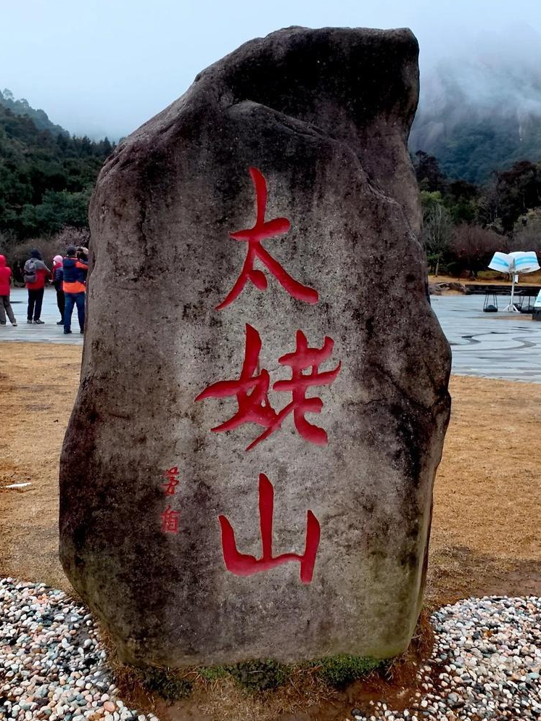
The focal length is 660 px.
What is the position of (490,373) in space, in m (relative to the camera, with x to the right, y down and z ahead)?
(3.58, 0.23, 10.72)

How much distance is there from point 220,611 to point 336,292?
4.23 ft

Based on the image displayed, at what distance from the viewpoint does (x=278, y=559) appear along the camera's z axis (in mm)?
2503

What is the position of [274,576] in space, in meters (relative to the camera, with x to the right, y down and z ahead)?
(0.01, 0.83, 2.50)

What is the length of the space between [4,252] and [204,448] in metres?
40.0

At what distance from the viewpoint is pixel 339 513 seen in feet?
8.22

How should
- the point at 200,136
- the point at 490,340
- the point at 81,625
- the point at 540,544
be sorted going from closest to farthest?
1. the point at 200,136
2. the point at 81,625
3. the point at 540,544
4. the point at 490,340

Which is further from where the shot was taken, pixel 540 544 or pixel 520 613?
pixel 540 544

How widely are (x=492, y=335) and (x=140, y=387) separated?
16.3 meters

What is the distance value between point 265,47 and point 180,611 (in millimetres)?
2194

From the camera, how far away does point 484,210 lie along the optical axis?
52.8m

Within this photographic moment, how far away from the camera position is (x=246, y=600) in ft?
8.17

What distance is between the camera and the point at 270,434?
2.46 meters

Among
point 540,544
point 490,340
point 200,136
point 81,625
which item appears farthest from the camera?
point 490,340

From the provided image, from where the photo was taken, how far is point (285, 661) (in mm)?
2533

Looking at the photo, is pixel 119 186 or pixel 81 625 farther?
pixel 81 625

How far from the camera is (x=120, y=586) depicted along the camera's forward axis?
248 cm

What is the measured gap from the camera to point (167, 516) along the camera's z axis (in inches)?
96.0

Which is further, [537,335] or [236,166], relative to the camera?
[537,335]

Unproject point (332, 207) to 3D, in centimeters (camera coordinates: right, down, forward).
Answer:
(23, -56, 244)

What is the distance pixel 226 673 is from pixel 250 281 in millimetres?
1520

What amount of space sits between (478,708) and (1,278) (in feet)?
50.0

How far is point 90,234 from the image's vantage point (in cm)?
266
